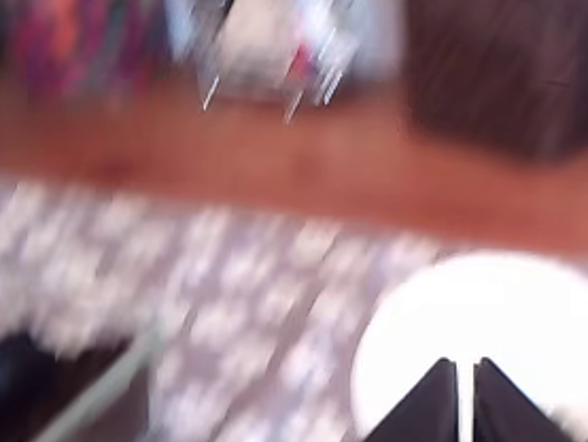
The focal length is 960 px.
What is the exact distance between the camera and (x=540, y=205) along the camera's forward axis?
0.605m

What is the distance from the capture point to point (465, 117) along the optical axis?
0.666 meters

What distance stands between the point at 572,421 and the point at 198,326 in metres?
0.243

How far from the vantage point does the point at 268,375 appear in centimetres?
50.7

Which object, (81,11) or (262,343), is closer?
(262,343)

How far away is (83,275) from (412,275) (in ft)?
0.647

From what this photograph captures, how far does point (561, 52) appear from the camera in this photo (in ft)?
1.910

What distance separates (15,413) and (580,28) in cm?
38.5

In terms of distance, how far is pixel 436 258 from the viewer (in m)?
0.569

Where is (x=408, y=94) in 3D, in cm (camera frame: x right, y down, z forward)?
(8.3, -9.3, 69.9)

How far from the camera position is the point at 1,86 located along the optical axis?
0.855 metres

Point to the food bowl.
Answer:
(499,311)

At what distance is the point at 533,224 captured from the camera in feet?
1.928

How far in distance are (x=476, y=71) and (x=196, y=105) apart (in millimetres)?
245

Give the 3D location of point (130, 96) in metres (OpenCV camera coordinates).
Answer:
(-0.130, -0.101, 0.809)

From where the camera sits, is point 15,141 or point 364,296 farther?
point 15,141

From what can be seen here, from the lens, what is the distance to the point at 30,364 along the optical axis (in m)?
0.465

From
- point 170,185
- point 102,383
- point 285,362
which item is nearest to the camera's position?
point 102,383
